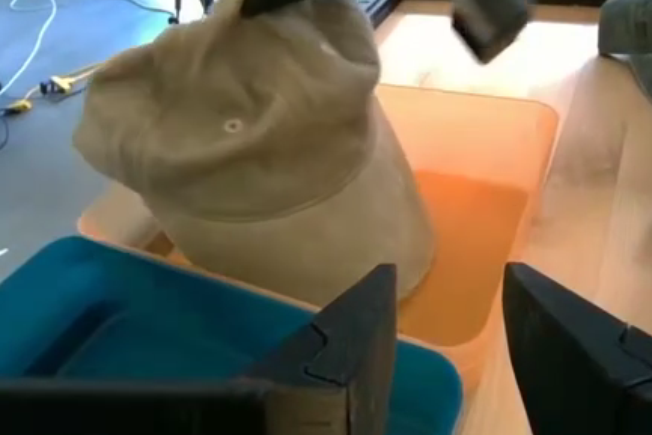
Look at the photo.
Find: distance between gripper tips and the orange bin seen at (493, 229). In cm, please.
22.9 centimeters
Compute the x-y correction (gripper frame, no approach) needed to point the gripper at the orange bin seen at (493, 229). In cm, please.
Right 5.3 centimeters, down 7.4 centimeters
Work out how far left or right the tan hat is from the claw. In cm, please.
Left 8.2 centimeters
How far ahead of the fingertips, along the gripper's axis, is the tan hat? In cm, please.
12.3 centimeters
